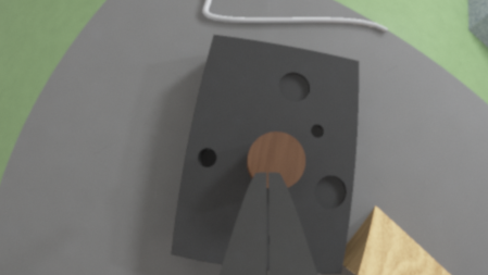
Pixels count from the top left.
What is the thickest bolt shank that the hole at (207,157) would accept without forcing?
1.4 cm
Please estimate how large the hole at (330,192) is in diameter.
2.5 cm
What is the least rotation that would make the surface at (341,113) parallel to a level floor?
0 deg
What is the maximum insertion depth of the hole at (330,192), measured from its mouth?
0.4 cm
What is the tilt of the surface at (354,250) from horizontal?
90 deg
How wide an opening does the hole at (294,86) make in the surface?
2.4 cm
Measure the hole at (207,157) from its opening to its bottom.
1.5 cm
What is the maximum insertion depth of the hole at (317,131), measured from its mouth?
0.5 cm
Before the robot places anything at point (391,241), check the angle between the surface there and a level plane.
40 deg
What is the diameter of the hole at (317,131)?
1.0 cm
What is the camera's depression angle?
79 deg
